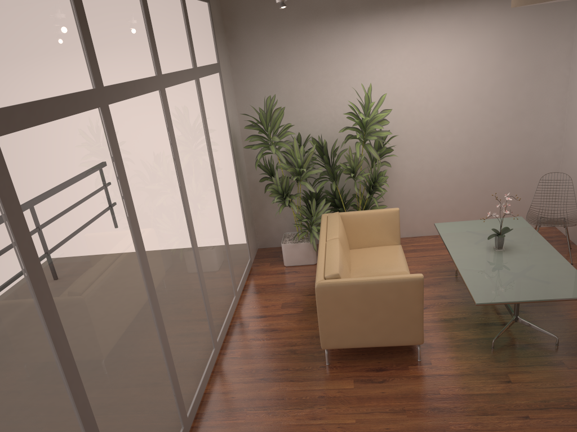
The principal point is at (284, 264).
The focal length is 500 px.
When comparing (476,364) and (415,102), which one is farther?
(415,102)

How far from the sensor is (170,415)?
3.42 metres

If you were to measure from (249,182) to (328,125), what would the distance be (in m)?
1.28

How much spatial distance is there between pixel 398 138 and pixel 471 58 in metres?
1.20

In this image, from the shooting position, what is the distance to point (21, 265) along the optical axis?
1993mm

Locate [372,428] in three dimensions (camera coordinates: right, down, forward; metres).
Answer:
(0.63, 1.18, 3.58)

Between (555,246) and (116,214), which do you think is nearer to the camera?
(116,214)

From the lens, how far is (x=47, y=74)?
226cm

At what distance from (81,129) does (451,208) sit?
16.9 ft

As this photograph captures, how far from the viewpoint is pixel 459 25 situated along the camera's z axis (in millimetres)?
5663

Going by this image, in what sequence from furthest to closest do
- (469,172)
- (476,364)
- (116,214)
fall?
(469,172) → (476,364) → (116,214)

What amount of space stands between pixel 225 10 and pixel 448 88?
9.17ft

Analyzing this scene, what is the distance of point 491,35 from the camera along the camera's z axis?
567cm

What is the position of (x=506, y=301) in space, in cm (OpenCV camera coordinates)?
(173, 29, 387)

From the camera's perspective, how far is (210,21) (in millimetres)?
5259

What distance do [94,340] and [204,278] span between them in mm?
1949

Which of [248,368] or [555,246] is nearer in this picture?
[248,368]

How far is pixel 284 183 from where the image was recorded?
229 inches

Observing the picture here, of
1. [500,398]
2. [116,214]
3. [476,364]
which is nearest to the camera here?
[116,214]

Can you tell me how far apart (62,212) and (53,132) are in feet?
1.21

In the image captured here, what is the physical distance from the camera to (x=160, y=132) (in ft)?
11.8

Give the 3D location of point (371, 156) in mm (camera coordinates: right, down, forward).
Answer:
(1040, -1300, 6000)

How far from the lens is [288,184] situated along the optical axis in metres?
5.93
